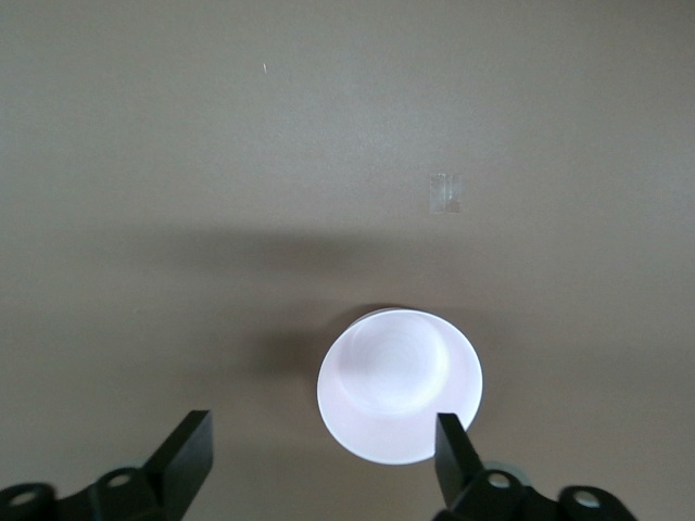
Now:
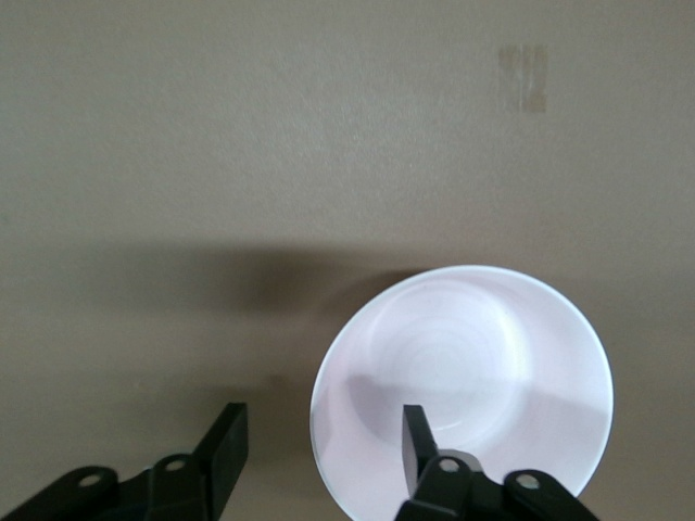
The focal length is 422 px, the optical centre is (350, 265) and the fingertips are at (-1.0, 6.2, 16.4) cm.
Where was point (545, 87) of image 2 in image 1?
[460, 198]
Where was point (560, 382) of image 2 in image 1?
[461, 377]
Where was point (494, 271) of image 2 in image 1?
[430, 316]
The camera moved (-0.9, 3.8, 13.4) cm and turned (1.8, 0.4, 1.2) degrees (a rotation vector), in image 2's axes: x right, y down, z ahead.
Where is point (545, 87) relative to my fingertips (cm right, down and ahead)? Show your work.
Match in image 1: (460, 198)
Lens distortion: small
With the camera's turn undone = (460, 198) rotated by (-1.8, -0.4, -1.2) degrees = (455, 209)
Disparity in y = 209 - 87 = 122 px
Pixels from centre = 209 - 265 = -56 px
Depth = (focal length * move down - pixels from centre * move ahead) / disparity = (422 * 3.8 - (-56) * 13.4) / 122 = (1603.6 - (-750.4)) / 122 = 2354 / 122 = 19.3 cm
Right of the camera = (x - centre x) * depth / focal length = (545 - 350) * 19.3 / 422 = 8.9 cm
Down from the camera = (y - centre y) * depth / focal length = (87 - 265) * 19.3 / 422 = -8.1 cm
From the fingertips = (right, down, depth) - fingertips = (8.9, -8.1, 19.3) - (-1.0, 6.2, 16.4) = (9.9, -14.3, 2.9) cm
Is that point where the fingertips would close? no
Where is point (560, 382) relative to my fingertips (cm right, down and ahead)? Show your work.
Match in image 1: (461, 377)
Lens distortion: small
With the camera's turn undone = (461, 377) rotated by (-1.8, -0.4, -1.2) degrees = (461, 389)
Disparity in x = 461 - 560 = -99 px
Pixels from centre = 461 - 350 = 111 px
Depth = (focal length * move right - pixels from centre * move ahead) / disparity = (422 * (-0.9) - 111 * 13.4) / (-99) = (-379.8 - 1487.4) / (-99) = -1867.2 / (-99) = 18.9 cm
Right of the camera = (x - centre x) * depth / focal length = (560 - 350) * 18.9 / 422 = 9.4 cm
Down from the camera = (y - centre y) * depth / focal length = (382 - 265) * 18.9 / 422 = 5.2 cm
From the fingertips = (right, down, depth) - fingertips = (9.4, 5.2, 18.9) - (-1.0, 6.2, 16.4) = (10.4, -1.0, 2.5) cm
Is that point where the fingertips would close? no
